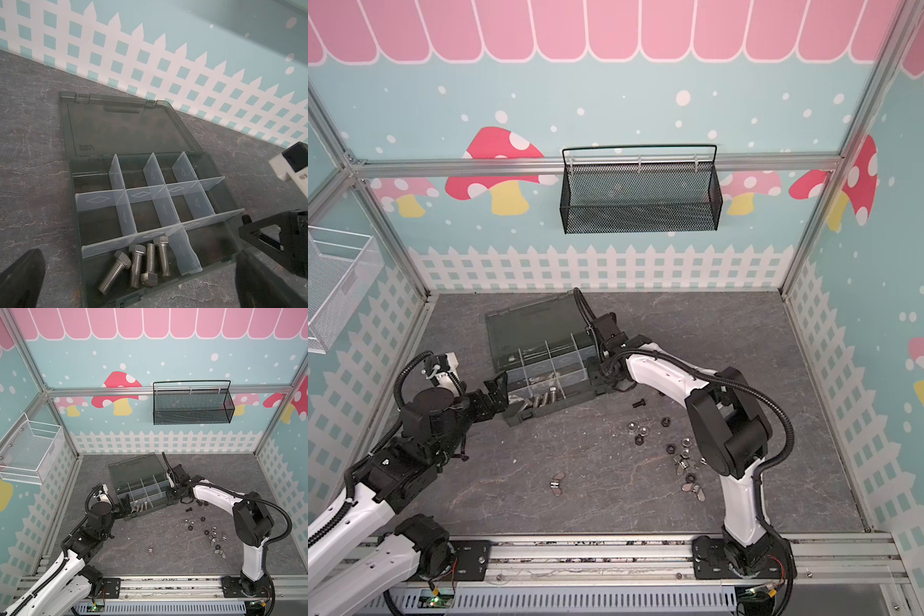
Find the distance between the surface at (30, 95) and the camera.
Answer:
Approximately 39.8 cm
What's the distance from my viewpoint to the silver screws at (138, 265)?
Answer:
Approximately 27.5 cm
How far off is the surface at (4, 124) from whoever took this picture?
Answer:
Approximately 33.3 cm
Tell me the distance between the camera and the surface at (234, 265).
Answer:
Approximately 36.0 cm
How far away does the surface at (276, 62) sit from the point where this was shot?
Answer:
Approximately 55.2 cm
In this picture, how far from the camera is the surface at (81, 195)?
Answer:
Approximately 26.2 cm
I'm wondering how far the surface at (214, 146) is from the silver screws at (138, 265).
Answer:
Approximately 38.1 cm
